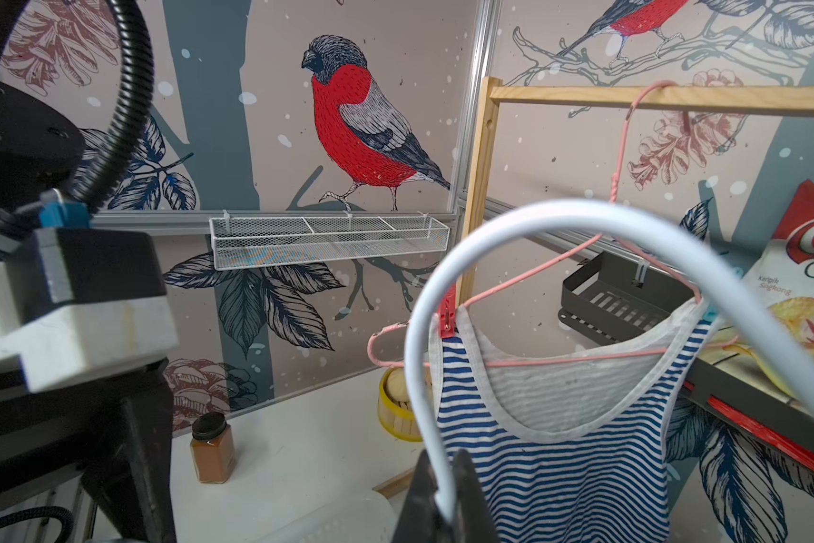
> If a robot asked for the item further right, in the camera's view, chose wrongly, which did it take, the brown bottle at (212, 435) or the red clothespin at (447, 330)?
the brown bottle
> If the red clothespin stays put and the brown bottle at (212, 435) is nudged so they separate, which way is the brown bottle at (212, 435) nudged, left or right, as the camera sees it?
left
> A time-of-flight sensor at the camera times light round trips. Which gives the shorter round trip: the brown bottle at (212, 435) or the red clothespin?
the red clothespin
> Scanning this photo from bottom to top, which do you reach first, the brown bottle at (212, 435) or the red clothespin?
the brown bottle
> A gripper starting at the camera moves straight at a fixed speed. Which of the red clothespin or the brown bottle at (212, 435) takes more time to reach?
the brown bottle
